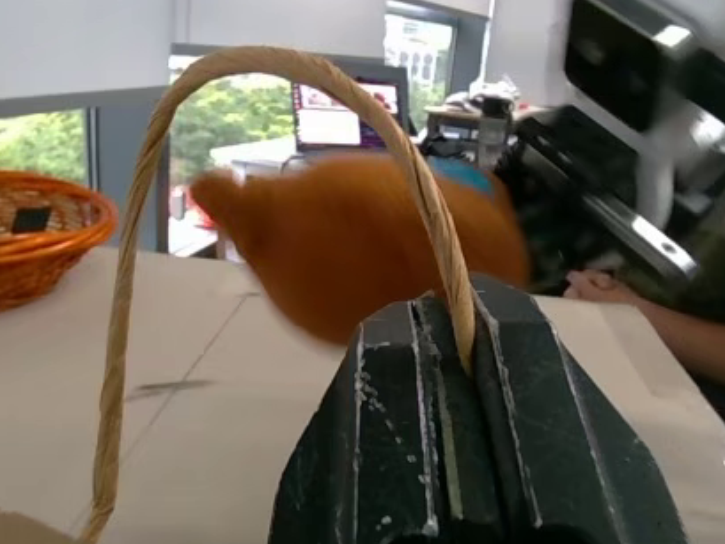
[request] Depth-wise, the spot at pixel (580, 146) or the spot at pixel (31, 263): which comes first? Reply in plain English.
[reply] The spot at pixel (580, 146) is the nearer one.
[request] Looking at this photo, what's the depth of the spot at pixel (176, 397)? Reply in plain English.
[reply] I'd say 45.5cm.
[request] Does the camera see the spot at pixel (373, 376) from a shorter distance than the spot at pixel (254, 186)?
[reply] yep
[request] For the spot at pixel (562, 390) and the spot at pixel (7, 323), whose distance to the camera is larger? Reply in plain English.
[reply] The spot at pixel (7, 323) is deeper.
